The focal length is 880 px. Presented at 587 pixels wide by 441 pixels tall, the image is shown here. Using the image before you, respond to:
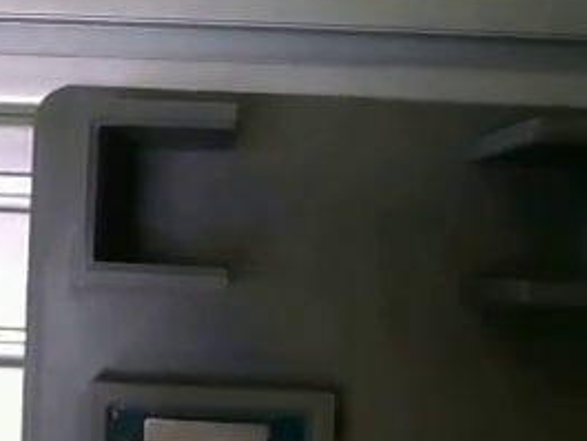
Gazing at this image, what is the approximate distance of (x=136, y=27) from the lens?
8.69 inches

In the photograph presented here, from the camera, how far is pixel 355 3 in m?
0.228

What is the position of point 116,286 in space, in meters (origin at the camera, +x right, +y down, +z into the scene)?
(-0.043, 0.016, 0.209)

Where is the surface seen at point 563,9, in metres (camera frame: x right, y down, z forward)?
(0.067, -0.052, 0.235)

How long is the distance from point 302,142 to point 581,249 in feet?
0.238

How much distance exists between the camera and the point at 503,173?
0.225 meters

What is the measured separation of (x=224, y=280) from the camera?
6.99 inches

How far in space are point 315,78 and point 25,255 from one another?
85 mm

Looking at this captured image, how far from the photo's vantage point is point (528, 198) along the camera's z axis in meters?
0.225

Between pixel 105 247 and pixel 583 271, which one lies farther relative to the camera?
pixel 583 271

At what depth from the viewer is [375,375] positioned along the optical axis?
0.717 feet

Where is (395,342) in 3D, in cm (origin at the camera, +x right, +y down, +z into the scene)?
(2.4, 3.0, 21.9)

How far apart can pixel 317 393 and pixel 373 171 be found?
0.056 meters

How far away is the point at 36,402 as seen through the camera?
0.206 meters

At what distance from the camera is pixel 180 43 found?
222mm

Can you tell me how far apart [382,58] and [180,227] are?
2.61 inches

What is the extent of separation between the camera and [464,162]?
0.224 m

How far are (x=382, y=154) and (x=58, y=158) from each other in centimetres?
7.9

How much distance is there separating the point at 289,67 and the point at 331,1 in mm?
20
